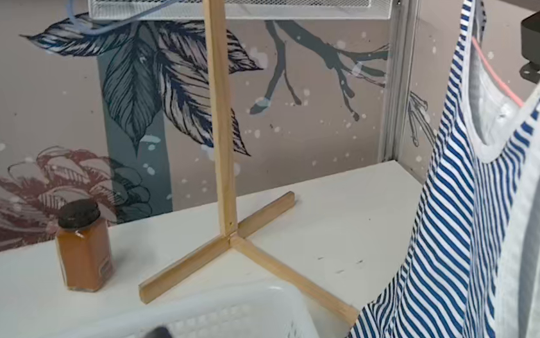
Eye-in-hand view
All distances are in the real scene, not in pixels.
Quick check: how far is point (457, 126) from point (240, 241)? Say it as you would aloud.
Forty-two centimetres.
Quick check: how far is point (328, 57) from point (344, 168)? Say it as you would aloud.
Twenty-five centimetres.
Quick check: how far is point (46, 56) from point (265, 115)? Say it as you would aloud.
Thirty-four centimetres.
